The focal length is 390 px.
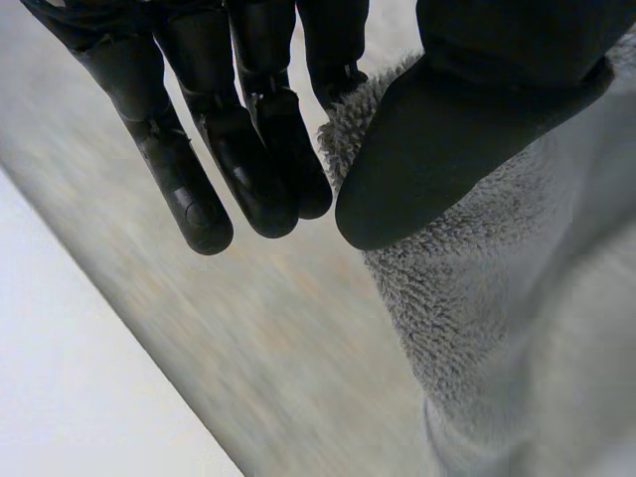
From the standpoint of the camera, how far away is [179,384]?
0.62 metres

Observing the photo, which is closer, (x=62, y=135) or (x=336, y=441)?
(x=336, y=441)

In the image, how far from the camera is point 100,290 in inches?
26.31

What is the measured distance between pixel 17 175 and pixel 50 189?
8.6cm

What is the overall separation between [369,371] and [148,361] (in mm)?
352

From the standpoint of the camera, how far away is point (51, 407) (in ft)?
1.78

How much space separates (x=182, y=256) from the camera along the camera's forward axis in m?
0.65

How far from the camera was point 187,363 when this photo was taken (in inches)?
24.42

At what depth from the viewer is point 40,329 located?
58.7 cm

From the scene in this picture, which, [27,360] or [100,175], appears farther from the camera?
[100,175]

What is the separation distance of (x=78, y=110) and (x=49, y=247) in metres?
0.27

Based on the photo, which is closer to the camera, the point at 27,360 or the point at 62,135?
the point at 27,360

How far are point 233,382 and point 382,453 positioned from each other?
24.1 centimetres

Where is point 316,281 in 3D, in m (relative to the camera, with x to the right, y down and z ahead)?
(-0.004, 0.060, 0.591)

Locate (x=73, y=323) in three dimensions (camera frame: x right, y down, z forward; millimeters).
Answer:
(-387, 129, 609)

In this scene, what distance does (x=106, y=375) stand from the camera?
588 mm

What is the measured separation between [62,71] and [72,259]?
0.38 metres

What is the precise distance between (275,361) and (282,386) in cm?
3.7

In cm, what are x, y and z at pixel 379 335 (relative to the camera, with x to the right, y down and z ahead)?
(8.6, 13.4, 55.8)

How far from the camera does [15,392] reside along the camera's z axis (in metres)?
0.54

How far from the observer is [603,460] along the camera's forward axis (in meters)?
0.47
